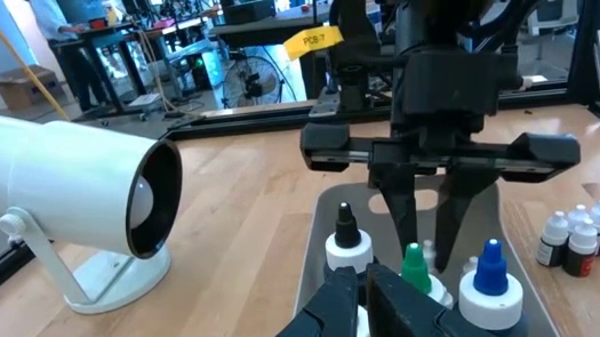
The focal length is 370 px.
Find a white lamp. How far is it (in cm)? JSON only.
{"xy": [77, 183], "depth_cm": 27.9}
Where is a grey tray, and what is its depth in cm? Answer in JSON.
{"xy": [486, 211], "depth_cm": 36.4}
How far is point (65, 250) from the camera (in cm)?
44.9
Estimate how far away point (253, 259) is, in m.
0.377
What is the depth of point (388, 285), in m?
0.089
